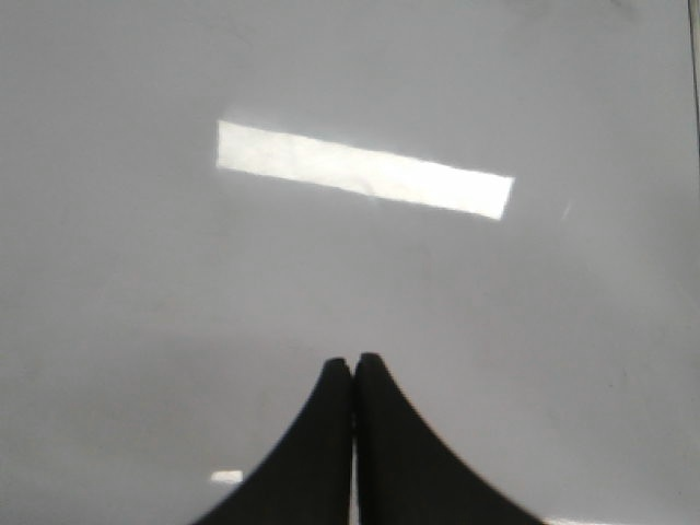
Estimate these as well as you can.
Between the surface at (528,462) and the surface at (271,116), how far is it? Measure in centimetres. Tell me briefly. Somewhere around 16.8 cm.
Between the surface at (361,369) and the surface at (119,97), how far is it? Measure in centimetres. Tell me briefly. Somewhere around 17.0 cm.
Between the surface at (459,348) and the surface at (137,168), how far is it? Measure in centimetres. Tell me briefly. Somewhere around 14.2 cm.
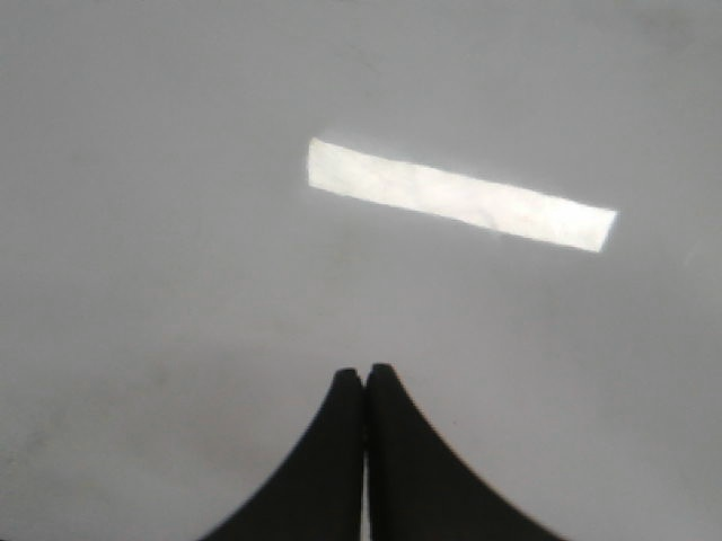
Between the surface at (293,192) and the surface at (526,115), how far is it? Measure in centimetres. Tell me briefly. Somewhere around 10.6 cm.
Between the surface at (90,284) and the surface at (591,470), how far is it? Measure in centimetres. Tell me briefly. Somewhere around 19.1 cm.
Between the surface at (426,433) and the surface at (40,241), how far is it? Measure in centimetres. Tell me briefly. Somewhere around 18.5 cm.
